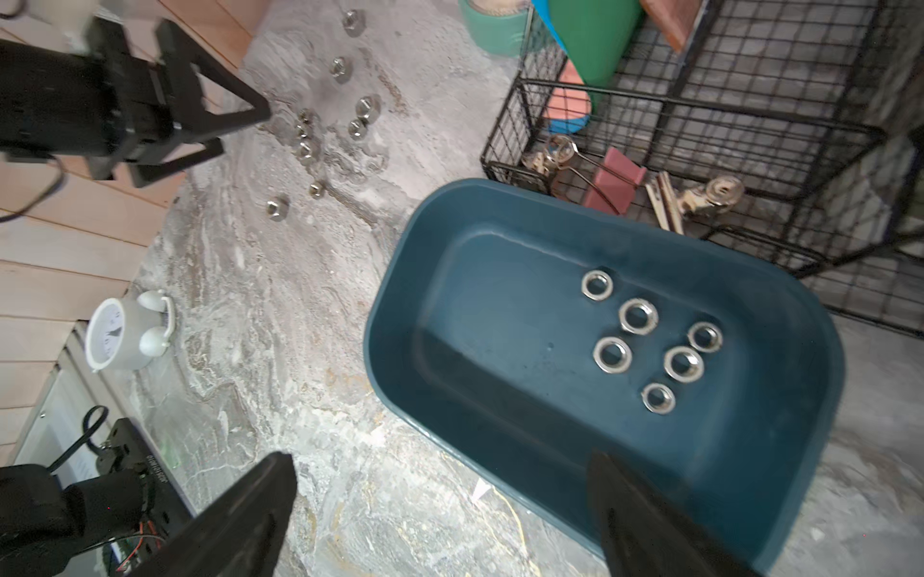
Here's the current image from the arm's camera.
**In which direction, left or right, would the white alarm clock travel across the frame if it were taken away from the middle?
1. left
2. right**
1.

**After a horizontal flip of this frame, like a selfie preview, where would the white alarm clock appear: left or right?
1. right
2. left**
1.

